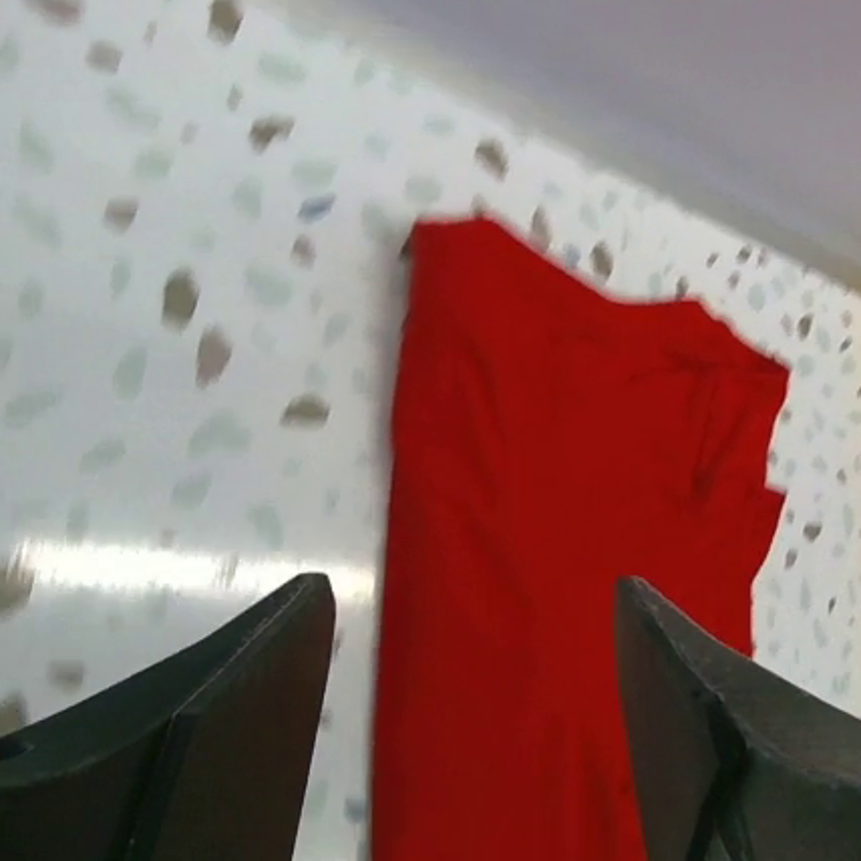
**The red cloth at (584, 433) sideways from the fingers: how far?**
Right: 4.4cm

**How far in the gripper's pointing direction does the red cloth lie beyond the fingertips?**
About 18.5cm

